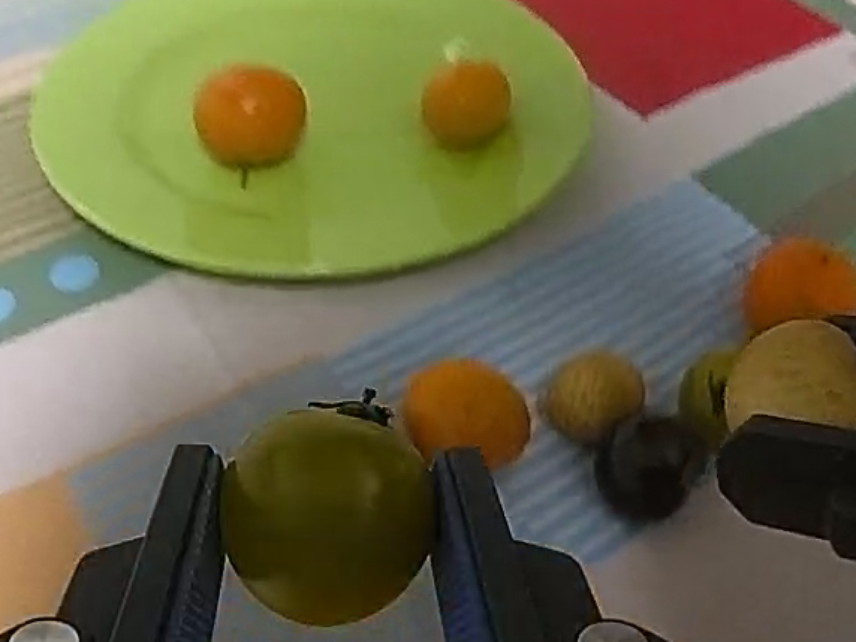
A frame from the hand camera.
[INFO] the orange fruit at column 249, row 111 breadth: 4.0 centimetres
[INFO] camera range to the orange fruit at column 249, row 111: 31.6 centimetres
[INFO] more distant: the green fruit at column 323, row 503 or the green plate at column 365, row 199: the green plate
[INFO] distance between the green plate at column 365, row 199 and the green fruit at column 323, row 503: 22.3 centimetres
